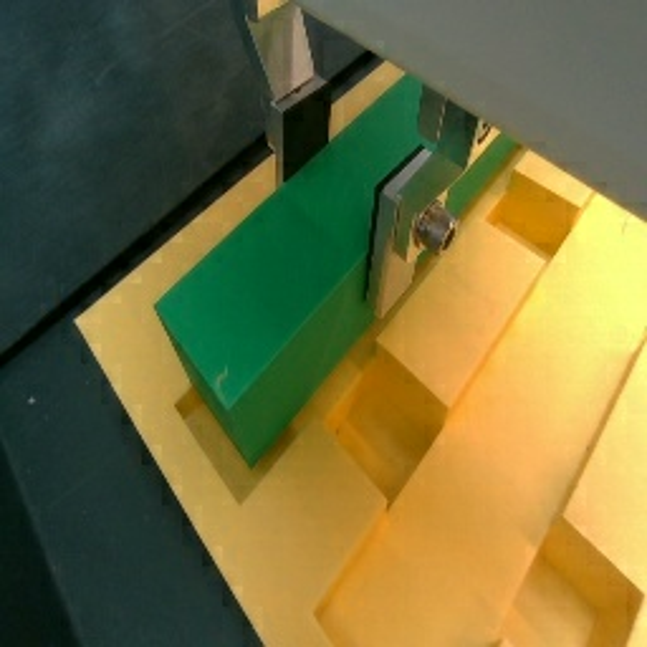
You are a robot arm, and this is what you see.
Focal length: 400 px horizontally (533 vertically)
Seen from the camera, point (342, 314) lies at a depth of 5.3 inches.
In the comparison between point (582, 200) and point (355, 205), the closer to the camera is point (355, 205).
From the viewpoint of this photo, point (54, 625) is 6.1 inches away.
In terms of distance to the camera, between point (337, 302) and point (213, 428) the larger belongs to point (213, 428).
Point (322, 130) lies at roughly 5.8 inches from the camera.
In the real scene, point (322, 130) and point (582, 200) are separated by 4.8 inches, point to point.
